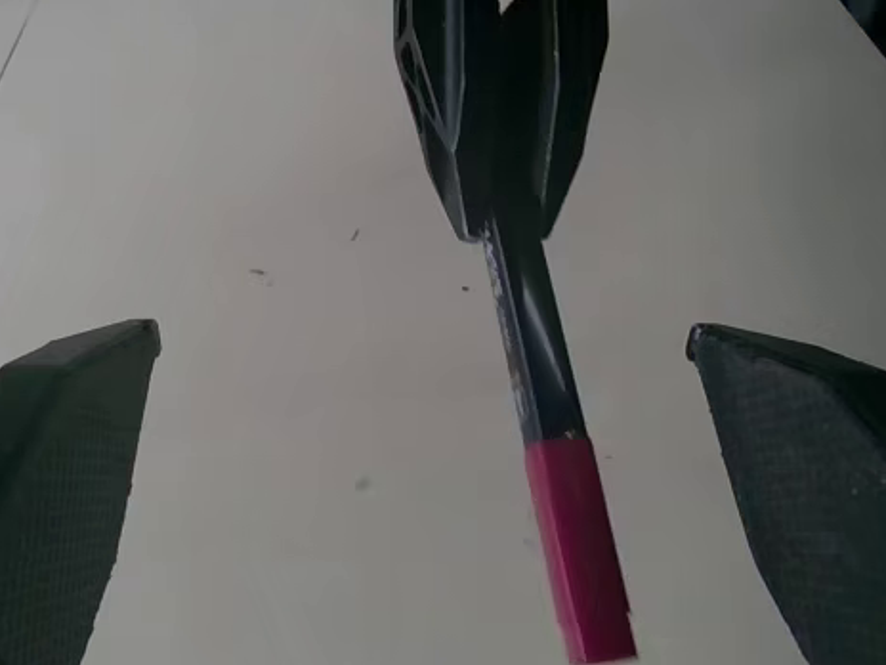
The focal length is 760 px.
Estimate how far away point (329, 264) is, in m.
0.245
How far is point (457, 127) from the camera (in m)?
0.126
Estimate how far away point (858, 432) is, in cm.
6.8
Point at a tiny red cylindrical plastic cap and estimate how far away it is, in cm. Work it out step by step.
Pixel: (560, 467)
Edges: (556, 440), (603, 662)
Apparent span = sqrt((603 - 556)^2 + (662 - 440)^2) = 227 px
True span: about 3.1 cm
Depth = focal length * true span / apparent span = 760 * 3.1 / 227 = 10.4 cm
